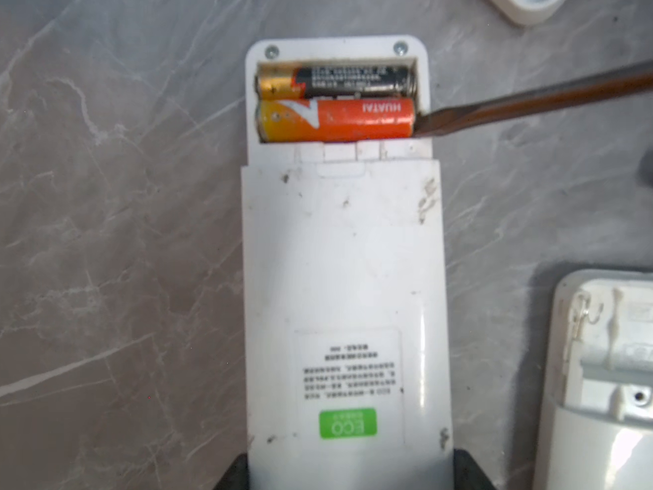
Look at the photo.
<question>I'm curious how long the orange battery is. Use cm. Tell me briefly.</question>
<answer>The longest measurement of the orange battery is around 4.3 cm.</answer>
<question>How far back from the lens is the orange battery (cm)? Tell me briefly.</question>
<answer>The camera sees the orange battery at a depth of 9.0 cm.</answer>
